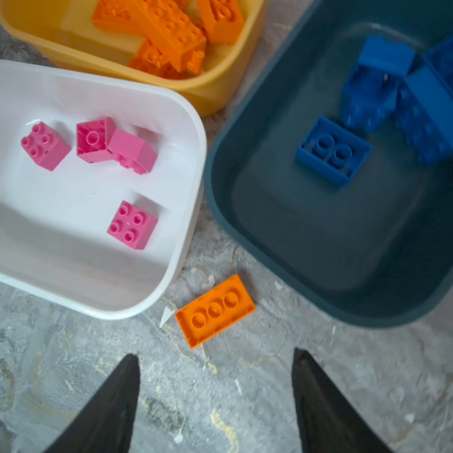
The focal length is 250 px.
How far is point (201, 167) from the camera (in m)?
0.176
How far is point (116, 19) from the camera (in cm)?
27.0
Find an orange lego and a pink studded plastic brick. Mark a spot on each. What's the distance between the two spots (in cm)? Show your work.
Orange lego: pixel (225, 304), depth ≈ 21.7 cm
Pink studded plastic brick: pixel (132, 225), depth ≈ 22.7 cm
Offset across the image ≈ 10.4 cm
Depth offset = 22.7 - 21.7 = 1.0 cm
Distance = √(offset across the image² + depth offset²) = √(10.4² + 1.0²) = 10.4 cm
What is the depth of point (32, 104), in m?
0.269
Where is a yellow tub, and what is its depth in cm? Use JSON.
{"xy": [51, 24], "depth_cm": 28.3}
